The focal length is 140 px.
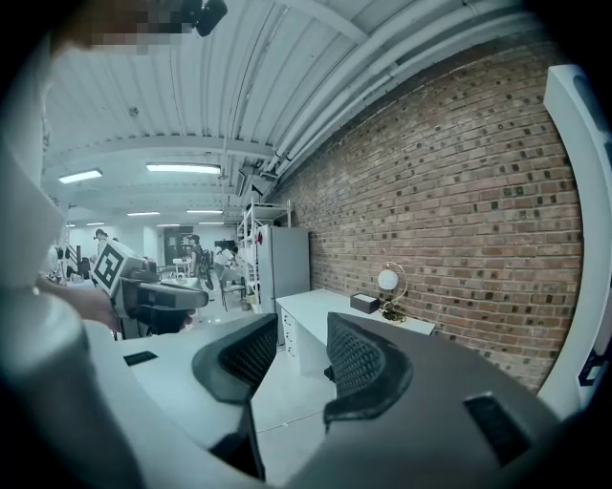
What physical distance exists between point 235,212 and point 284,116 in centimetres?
359.4

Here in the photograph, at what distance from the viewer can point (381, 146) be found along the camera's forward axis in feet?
3.18

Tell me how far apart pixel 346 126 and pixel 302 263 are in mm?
1637

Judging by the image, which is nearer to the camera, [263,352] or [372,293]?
[263,352]

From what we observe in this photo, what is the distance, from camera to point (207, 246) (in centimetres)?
388.5

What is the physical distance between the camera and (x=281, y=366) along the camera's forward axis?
1.23 metres

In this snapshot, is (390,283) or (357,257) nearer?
(390,283)

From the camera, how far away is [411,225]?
2.754ft

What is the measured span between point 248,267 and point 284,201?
1.44m

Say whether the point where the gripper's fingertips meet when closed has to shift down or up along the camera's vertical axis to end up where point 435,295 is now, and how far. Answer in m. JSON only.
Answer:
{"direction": "down", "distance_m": 0.281}

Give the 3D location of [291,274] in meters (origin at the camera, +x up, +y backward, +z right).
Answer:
(-0.383, -1.674, -0.160)

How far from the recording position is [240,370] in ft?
0.18

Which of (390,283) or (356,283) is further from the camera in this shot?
(356,283)

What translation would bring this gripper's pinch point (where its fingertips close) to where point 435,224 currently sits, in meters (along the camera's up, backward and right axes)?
(0.159, -0.596, 0.805)

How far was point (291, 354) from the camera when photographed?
1.24 meters

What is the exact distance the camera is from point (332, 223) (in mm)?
1543

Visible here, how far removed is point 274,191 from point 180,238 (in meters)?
3.30

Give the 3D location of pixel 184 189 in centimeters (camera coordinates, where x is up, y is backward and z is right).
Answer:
(130.8, -285.8, -299.3)

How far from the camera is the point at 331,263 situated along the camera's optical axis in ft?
5.16

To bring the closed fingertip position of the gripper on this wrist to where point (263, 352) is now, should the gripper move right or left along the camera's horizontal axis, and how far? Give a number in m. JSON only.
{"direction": "left", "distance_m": 0.019}

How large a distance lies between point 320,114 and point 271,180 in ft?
5.42

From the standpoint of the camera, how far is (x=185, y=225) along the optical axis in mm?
3696

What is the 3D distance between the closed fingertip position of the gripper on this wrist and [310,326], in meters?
0.92

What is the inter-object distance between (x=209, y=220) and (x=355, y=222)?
443.9 centimetres

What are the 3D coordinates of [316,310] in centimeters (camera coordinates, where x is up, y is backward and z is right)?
(-56.0, -110.8, 9.2)

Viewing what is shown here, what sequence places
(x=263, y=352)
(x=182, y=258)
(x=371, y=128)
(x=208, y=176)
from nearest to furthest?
(x=263, y=352) → (x=371, y=128) → (x=208, y=176) → (x=182, y=258)

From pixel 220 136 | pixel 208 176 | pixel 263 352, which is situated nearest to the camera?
pixel 263 352
